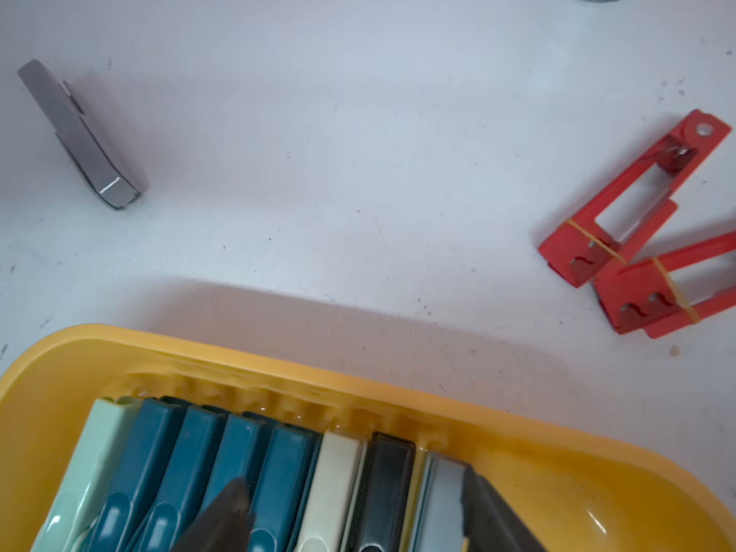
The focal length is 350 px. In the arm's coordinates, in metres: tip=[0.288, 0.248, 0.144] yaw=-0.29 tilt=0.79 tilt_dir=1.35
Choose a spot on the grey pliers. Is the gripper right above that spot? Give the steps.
Grey pliers: at (439, 525)
Going straight down, the gripper lands at: (387, 461)
Error right in the image: about 0.027 m
Error up in the image: about -0.030 m
Image right, in the arm's axes = (cos(yaw), sin(yaw)) = (cos(-0.29), sin(-0.29)) = (0.958, -0.286)
Image up, in the arm's axes = (-sin(yaw), cos(yaw)) = (0.286, 0.958)
Move = error right * image right + error up * image up = 0.027 * (0.958, -0.286) + (-0.030) * (0.286, 0.958) = (0.017, -0.036) m
Target = tip + move = (0.288, 0.248) + (0.017, -0.036) = (0.305, 0.212) m
Distance to move = sqrt(0.017^2 + (-0.036)^2) = 0.040 m
Lined up (within 0.02 m)? 0.040 >= 0.02, so no
